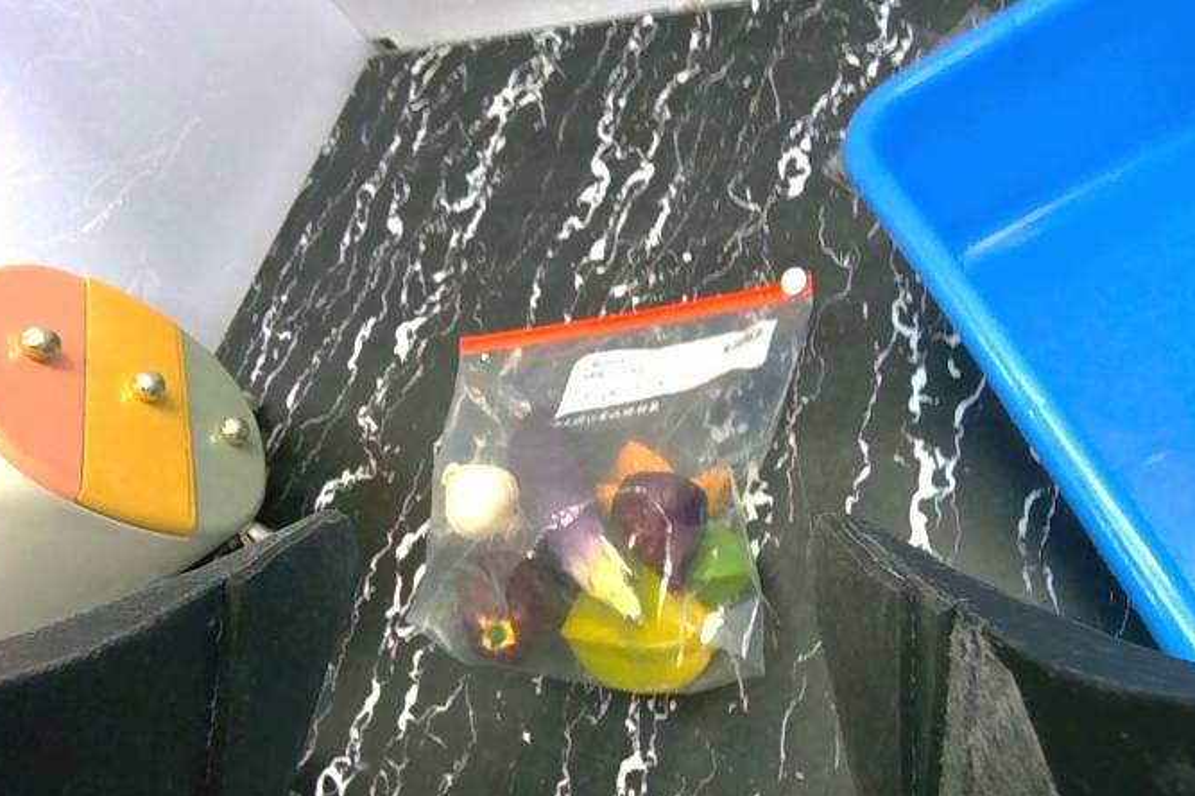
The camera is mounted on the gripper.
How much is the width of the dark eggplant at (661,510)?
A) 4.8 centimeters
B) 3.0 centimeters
A)
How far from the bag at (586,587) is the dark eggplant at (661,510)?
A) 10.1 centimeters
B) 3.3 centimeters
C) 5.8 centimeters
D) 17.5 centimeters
C)
